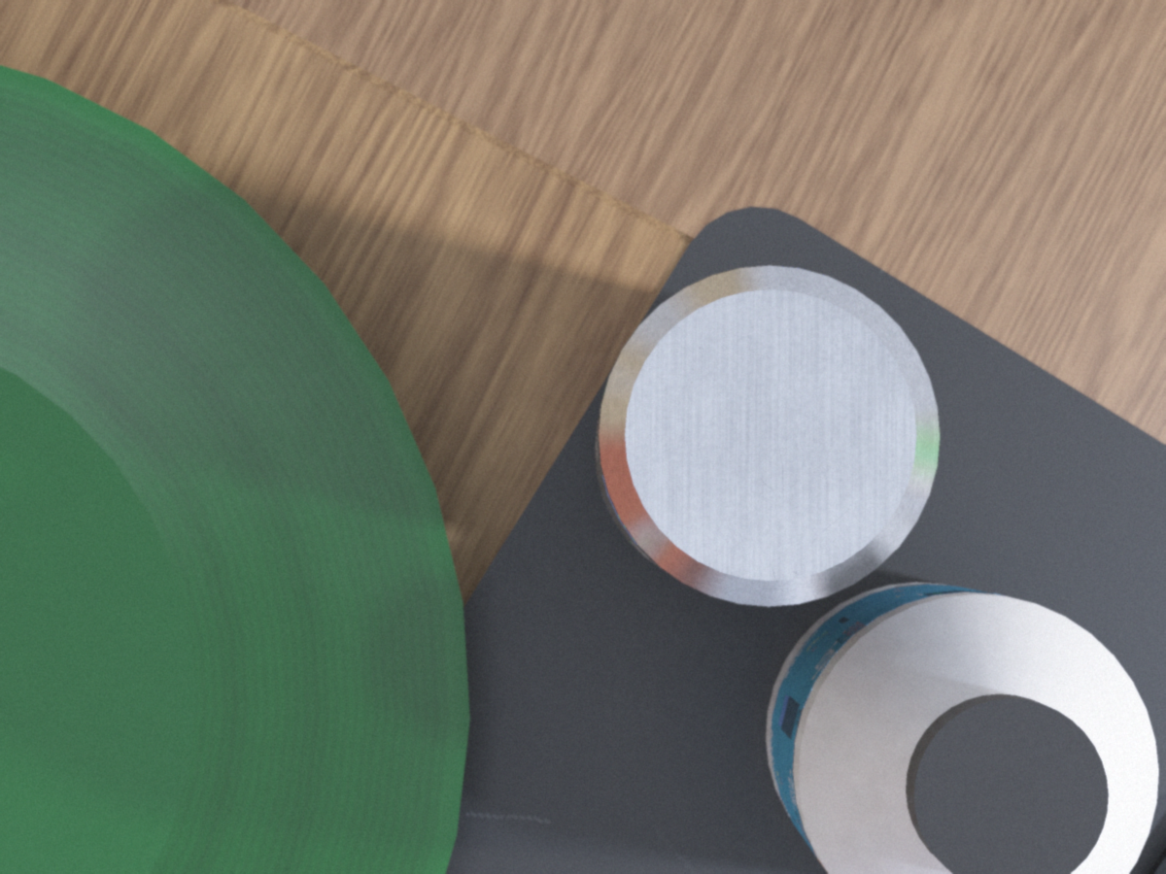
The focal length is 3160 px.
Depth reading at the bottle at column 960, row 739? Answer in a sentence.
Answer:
The distance between the lens and the bottle at column 960, row 739 is 0.487 m.
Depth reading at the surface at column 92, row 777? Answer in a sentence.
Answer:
Along the camera's viewing axis, the surface at column 92, row 777 is 0.617 m out.
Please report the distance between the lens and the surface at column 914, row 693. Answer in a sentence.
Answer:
In this image, the depth of the surface at column 914, row 693 is roughly 0.510 m.
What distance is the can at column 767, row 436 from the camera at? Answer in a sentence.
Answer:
The distance from the camera to the can at column 767, row 436 is 0.488 m.
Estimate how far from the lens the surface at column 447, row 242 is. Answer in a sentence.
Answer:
Seen from the camera, the surface at column 447, row 242 lies at a depth of 0.624 m.
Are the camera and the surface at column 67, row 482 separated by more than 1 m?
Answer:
no
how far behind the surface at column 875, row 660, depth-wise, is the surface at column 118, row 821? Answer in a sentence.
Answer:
The depth of the surface at column 118, row 821 minus the depth of the surface at column 875, row 660 comes out to 0.095 m.
